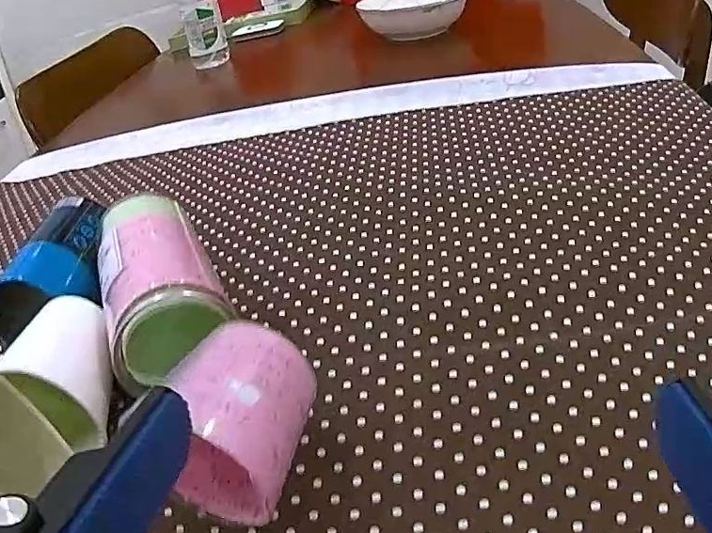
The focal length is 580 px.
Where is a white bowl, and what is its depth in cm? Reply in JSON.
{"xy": [406, 14], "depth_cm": 77.7}
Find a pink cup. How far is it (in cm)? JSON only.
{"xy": [249, 388], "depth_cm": 21.1}
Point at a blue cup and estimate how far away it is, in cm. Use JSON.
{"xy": [55, 260], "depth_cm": 30.4}
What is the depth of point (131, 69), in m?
1.08
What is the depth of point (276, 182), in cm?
47.3
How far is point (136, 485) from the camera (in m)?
0.09
